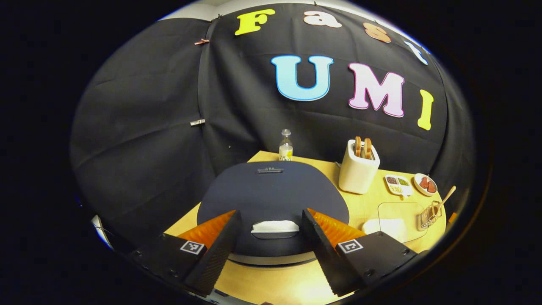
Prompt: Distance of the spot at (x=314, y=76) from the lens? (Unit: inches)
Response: Roughly 21.2 inches.

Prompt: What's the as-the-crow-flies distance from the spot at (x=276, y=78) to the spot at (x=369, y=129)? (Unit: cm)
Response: It comes to 56.9 centimetres.

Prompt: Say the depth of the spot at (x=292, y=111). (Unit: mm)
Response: About 646 millimetres from the camera.

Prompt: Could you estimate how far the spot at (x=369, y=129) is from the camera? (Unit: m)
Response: Roughly 0.562 metres from the viewpoint.

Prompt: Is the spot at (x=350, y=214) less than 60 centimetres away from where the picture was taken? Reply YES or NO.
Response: YES

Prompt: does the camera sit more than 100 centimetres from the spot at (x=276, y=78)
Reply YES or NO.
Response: NO

